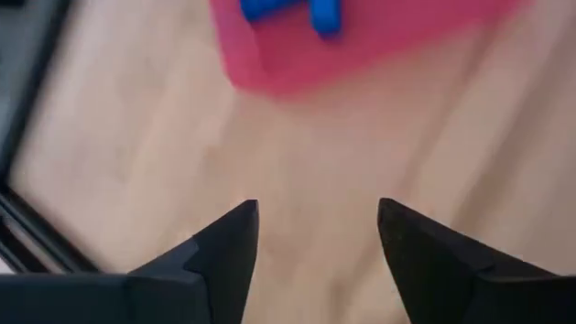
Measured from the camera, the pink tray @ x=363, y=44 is 10.7 inches away.
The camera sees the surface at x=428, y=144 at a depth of 9.8 inches.
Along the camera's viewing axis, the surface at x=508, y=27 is 9.3 inches out.
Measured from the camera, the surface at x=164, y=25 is 13.8 inches away.
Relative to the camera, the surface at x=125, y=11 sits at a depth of 14.7 inches.
